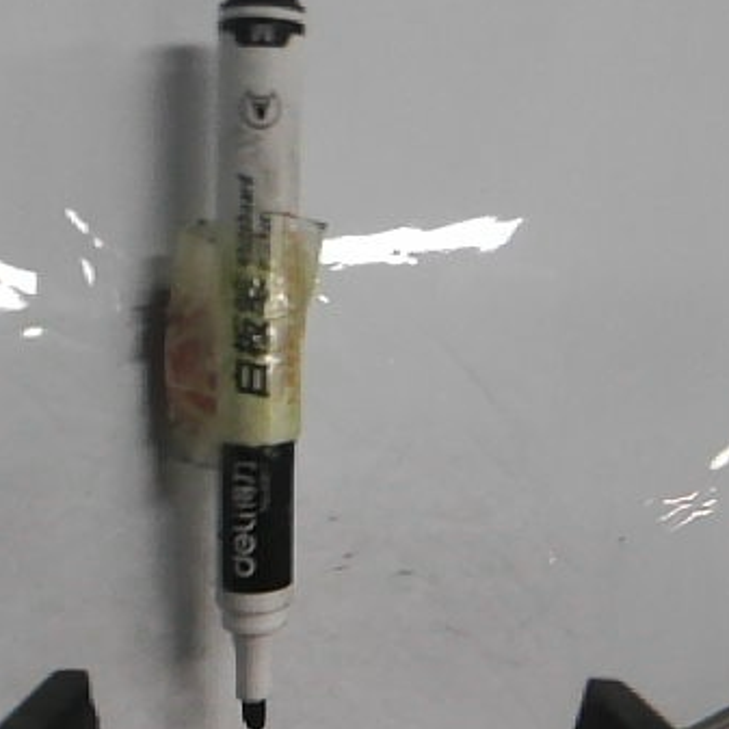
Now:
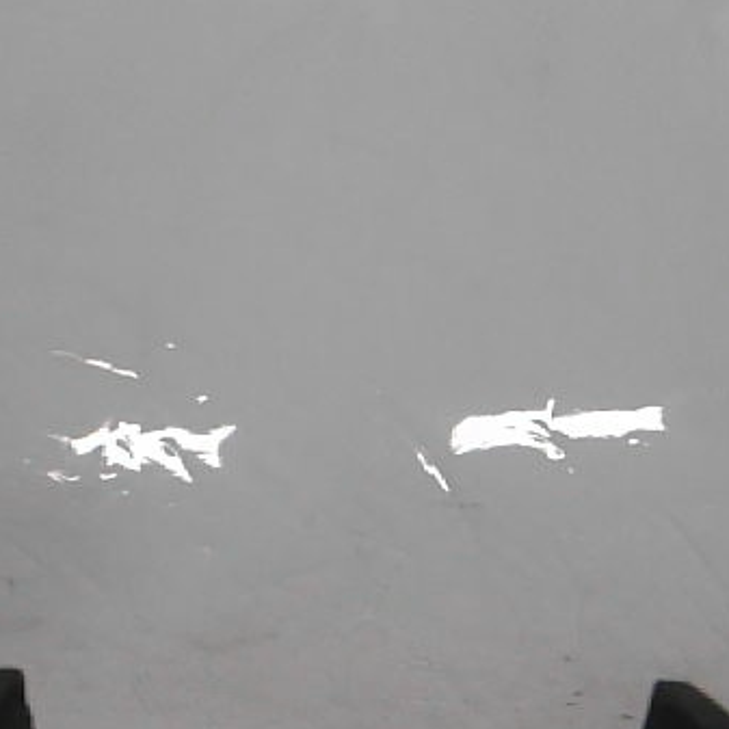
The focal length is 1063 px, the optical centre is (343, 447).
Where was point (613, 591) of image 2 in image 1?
[381, 437]
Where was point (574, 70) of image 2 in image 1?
out of view
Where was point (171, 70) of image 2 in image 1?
out of view
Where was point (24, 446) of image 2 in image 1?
out of view
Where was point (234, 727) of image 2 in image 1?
out of view
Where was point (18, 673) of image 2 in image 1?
on the gripper
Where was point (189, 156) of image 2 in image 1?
out of view
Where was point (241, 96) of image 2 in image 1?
out of view
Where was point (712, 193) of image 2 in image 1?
out of view
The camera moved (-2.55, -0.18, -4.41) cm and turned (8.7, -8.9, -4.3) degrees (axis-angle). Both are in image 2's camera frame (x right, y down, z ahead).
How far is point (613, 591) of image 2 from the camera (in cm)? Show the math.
Match in image 1: (381, 437)
Lens distortion: small
Without the rotation = (381, 437) rotated by (-8.7, 8.9, 4.3) degrees = (545, 610)
Disparity in x = 545 - 613 = -68 px
Pixels from centre = 545 - 343 = 202 px
Depth = (focal length * move right - pixels from centre * move ahead) / disparity = (1063 * (-2.55) - 202 * (-4.41)) / (-68) = (-2710.65 - (-890.82)) / (-68) = -1819.83 / (-68) = 26.8 cm
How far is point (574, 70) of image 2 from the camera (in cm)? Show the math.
Match in image 1: out of view, so can't triangulate
Depth by eye: about 25.1 cm
